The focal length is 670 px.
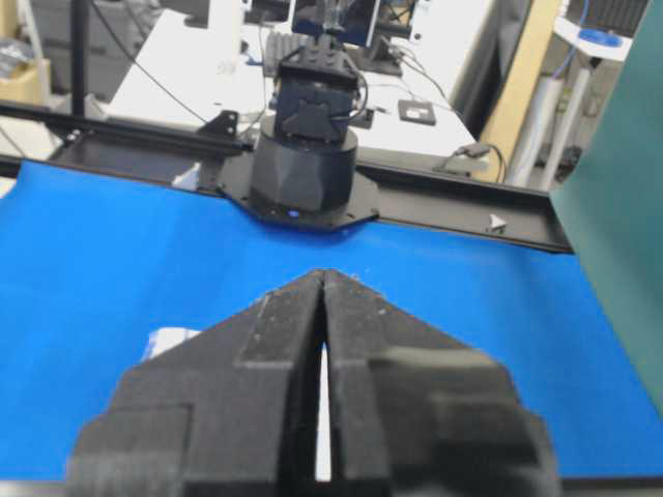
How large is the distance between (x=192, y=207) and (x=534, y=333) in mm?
404

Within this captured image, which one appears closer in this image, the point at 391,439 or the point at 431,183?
the point at 391,439

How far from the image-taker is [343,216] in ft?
2.62

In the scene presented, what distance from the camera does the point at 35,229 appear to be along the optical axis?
0.69 meters

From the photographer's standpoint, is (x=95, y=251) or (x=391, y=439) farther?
(x=95, y=251)

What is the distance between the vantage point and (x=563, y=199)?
0.88 meters

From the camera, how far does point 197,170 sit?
0.88m

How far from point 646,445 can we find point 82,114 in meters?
0.86

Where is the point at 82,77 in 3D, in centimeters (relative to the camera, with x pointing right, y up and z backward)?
(-35.9, 26.6, -98.7)

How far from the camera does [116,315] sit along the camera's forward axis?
23.28 inches

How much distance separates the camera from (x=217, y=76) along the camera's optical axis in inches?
49.25

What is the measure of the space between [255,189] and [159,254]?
0.562 feet

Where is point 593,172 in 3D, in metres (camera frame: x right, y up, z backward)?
(0.310, 0.100, -0.786)

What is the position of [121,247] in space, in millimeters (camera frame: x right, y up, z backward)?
(-209, 11, -684)

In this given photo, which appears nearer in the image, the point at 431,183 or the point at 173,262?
the point at 173,262

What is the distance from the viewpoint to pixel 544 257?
0.83 m

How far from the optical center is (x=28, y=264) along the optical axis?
0.63 m

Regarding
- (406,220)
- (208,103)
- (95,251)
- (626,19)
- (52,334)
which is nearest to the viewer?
(52,334)

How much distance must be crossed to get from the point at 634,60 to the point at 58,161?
26.81 inches

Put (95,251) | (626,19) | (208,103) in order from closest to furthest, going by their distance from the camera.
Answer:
(95,251) < (208,103) < (626,19)

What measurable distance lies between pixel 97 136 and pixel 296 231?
1.162 feet

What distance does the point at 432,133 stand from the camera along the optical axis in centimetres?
122.1

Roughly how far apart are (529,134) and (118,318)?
2.09 metres
